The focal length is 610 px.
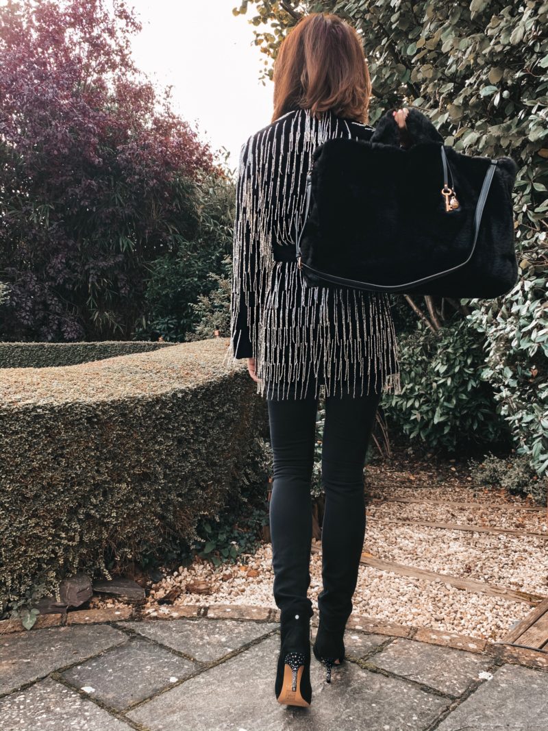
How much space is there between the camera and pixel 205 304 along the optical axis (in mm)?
6664

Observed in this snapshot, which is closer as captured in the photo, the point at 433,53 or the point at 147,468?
the point at 147,468

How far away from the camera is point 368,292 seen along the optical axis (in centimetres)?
159

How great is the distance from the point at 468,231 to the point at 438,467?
3773mm

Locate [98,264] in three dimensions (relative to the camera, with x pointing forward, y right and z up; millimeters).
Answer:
(8000, -2297, 1330)

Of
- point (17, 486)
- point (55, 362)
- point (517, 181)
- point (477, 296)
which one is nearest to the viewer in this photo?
point (477, 296)

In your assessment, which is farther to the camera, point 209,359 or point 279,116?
point 209,359

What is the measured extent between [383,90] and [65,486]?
3366mm

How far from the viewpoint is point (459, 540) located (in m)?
3.27

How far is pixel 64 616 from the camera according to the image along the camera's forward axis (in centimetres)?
218

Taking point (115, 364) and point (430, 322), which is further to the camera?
point (430, 322)

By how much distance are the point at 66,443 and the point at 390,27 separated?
10.7 ft

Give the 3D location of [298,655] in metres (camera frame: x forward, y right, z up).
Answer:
(1.51, 0.06, -0.72)

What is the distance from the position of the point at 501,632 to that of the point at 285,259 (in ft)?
5.17

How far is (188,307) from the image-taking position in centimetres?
776

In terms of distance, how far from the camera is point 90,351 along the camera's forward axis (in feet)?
22.5

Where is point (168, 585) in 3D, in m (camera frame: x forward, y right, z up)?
(2.58, -0.45, -0.93)

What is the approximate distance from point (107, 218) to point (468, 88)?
5.91m

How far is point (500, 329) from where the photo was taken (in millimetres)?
3279

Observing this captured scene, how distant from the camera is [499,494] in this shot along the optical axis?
4168 millimetres

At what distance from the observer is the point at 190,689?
1.68 metres

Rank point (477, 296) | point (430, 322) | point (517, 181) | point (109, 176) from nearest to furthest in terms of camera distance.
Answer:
point (477, 296) → point (517, 181) → point (430, 322) → point (109, 176)

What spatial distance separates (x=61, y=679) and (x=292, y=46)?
1852mm
